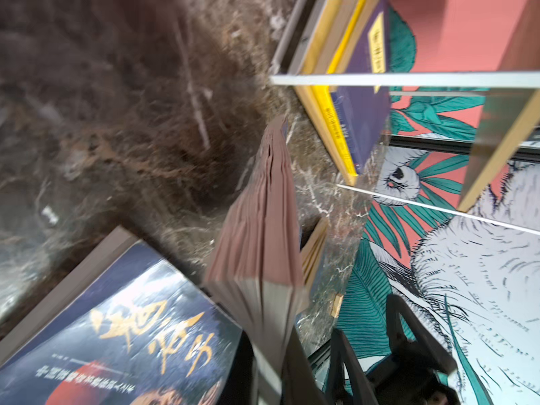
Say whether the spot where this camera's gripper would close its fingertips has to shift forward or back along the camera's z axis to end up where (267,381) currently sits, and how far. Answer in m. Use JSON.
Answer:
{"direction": "back", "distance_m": 0.019}

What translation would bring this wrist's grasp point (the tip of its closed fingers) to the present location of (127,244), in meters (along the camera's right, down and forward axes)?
(-0.085, -0.024, 0.043)

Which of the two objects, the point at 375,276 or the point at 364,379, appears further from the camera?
the point at 375,276

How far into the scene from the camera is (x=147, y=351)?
0.169m

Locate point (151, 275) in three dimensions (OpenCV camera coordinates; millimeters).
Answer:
(-80, 46, 154)

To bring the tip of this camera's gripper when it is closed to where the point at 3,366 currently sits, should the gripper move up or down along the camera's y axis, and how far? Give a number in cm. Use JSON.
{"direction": "down", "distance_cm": 2.6}

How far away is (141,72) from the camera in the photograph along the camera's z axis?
5.48 inches

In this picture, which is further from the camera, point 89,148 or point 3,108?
point 89,148

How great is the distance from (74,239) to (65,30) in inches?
4.07

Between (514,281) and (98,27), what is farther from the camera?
(514,281)

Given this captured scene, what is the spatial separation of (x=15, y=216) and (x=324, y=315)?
658 mm

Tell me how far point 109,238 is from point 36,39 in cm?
10.2

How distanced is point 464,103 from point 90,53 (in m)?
0.812

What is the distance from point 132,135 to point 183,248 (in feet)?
0.313

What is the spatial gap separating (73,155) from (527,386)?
1.010 meters

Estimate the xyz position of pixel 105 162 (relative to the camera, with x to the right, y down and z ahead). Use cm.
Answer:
(-9.9, -2.3, 13.6)

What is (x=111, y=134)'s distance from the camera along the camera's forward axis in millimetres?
135

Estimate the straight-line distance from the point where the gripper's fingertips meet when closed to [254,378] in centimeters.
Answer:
2.5

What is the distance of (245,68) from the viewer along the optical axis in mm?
205

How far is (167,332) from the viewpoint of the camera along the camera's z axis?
0.177 m

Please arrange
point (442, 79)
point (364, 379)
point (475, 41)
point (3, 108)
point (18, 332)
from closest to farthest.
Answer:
point (3, 108) → point (18, 332) → point (442, 79) → point (364, 379) → point (475, 41)

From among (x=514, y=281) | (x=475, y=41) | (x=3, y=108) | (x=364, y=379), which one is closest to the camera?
(x=3, y=108)

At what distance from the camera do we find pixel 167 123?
0.525ft

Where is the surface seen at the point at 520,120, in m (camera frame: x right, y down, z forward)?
(0.182, -0.056, 0.165)

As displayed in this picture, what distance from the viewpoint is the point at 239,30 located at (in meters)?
0.190

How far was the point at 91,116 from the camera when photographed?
125 millimetres

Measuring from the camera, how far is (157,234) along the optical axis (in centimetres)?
17.4
